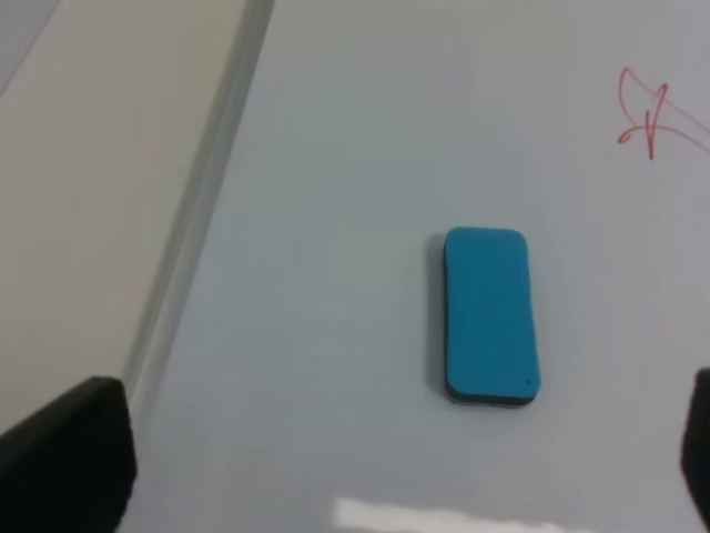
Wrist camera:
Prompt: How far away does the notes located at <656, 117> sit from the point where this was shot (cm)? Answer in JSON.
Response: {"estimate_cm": 47.8}

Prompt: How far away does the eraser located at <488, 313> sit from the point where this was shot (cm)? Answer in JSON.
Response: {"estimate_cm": 36.8}

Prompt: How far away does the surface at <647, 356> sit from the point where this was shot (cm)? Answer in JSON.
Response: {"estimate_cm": 37.4}

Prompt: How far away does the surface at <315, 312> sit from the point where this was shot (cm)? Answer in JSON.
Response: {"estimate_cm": 37.7}

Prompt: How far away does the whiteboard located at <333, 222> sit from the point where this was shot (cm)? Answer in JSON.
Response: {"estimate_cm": 41.3}

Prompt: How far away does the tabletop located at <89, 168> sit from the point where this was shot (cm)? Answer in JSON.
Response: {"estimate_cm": 42.2}

